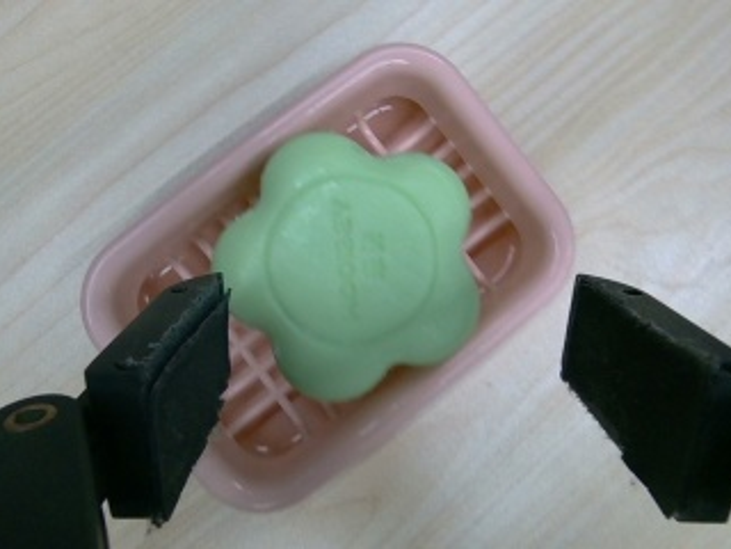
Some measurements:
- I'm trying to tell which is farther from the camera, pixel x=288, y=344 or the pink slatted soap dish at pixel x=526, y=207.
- It's the pink slatted soap dish at pixel x=526, y=207.
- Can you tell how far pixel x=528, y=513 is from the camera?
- I'd estimate 16.5 cm.
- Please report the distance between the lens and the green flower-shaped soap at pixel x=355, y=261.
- It's 11.3 cm away.
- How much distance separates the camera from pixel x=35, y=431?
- Roughly 6.0 cm.
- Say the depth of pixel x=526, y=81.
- Somewhere near 17.1 cm.
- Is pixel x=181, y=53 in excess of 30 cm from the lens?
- No.
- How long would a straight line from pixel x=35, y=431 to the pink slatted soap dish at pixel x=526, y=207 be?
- approx 12.2 cm
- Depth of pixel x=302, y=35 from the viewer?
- It's roughly 16.6 cm from the lens.
